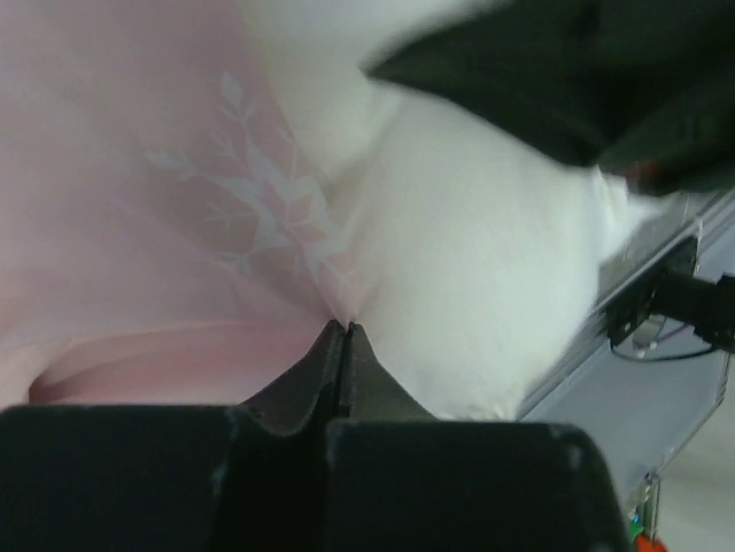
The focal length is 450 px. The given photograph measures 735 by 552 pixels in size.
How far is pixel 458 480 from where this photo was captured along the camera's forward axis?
0.03 m

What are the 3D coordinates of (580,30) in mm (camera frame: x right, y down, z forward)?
(39, -45, 81)

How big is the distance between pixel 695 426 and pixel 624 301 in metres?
0.58

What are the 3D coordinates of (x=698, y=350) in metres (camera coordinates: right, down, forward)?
(0.582, 0.124, 0.776)

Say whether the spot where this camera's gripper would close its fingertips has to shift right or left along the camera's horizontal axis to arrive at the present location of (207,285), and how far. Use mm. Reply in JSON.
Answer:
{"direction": "left", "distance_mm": 65}

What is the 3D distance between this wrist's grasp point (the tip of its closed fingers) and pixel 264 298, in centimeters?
7.1

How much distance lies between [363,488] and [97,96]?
0.18m

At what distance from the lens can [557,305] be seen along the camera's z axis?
19.4cm

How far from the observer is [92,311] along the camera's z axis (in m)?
0.19

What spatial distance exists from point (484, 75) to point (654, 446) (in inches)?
36.98

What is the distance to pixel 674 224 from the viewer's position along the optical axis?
23.40 inches

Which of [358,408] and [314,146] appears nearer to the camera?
[358,408]

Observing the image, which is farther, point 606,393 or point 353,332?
point 606,393

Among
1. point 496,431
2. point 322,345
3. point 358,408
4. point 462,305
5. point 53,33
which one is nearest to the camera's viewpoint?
point 496,431

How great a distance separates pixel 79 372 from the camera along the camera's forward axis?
0.20 meters

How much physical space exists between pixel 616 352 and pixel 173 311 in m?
0.60

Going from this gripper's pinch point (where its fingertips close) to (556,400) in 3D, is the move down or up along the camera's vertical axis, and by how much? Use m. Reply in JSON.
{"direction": "down", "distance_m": 0.135}

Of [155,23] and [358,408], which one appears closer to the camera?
[358,408]

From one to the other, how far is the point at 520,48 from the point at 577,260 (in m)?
0.12

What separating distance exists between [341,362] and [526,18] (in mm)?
85

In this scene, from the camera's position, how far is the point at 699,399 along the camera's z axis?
34.91 inches

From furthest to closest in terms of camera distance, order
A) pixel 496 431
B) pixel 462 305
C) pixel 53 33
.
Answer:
pixel 462 305
pixel 53 33
pixel 496 431

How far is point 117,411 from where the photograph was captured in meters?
0.03

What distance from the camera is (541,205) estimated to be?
183 mm

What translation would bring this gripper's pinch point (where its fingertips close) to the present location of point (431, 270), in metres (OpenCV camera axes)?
(0.034, -0.021, 0.044)

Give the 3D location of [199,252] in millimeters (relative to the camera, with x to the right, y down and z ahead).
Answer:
(-72, -11, 194)

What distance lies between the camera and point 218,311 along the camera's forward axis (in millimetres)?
206
